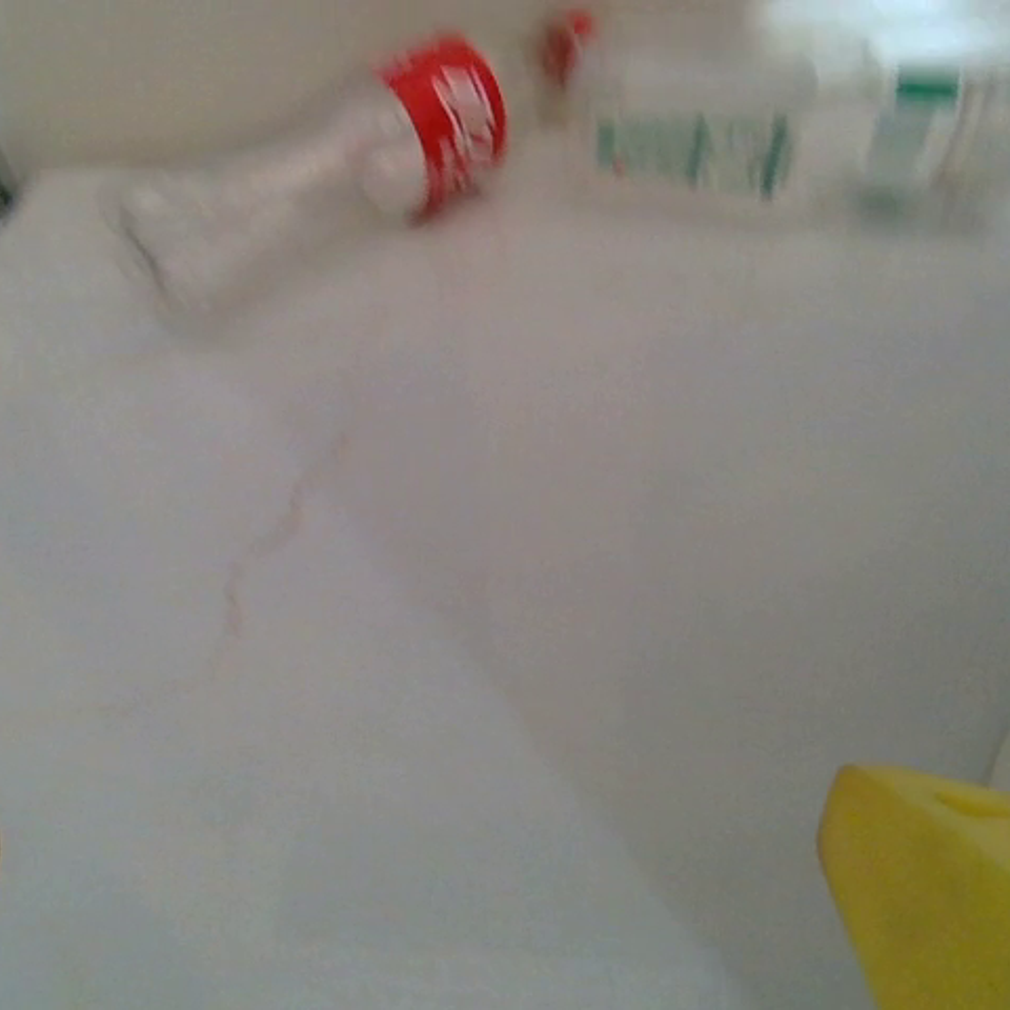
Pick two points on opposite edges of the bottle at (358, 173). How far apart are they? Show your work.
True size ~ 5.4 cm
Edge pixels: (324, 100), (382, 224)
Size in the image = sqrt((382 - 324)**2 + (224 - 100)**2) = 137 px
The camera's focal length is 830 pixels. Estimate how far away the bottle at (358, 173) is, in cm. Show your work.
Depth = focal length * true size / size in the image = 830 * 5.4 / 137 = 32.7 cm
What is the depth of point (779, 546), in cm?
22.2
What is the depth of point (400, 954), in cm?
16.7
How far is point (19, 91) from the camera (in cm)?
43.7
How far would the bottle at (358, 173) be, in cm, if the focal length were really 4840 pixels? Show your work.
Depth = focal length * true size / size in the image = 4840 * 5.4 / 137 = 190.8 cm
